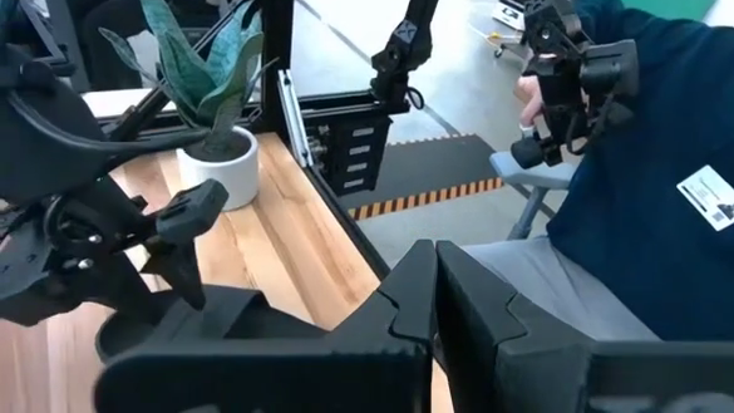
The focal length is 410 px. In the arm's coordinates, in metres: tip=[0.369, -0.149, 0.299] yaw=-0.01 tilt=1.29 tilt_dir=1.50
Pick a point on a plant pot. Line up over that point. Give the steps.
Plant pot: at (235, 173)
Where the gripper would land: below the image
Offset right in the image ≈ -0.174 m
Offset up in the image ≈ 0.338 m
Image right, in the arm's axes = (cos(yaw), sin(yaw)) = (cos(-0.01), sin(-0.01)) = (1.000, -0.010)
Image up, in the arm's axes = (-sin(yaw), cos(yaw)) = (0.010, 1.000)
Move = offset right × image right + offset up × image up = -0.174 × (1.000, -0.010) + 0.338 × (0.010, 1.000) = (-0.171, 0.340) m
Target = tip + move = (0.369, -0.149) + (-0.171, 0.340) = (0.198, 0.191) m
Distance to move = √((-0.171)² + 0.340²) = 0.381 m
Lined up to begin with (within 0.02 m)? 0.381 ≥ 0.02, so no
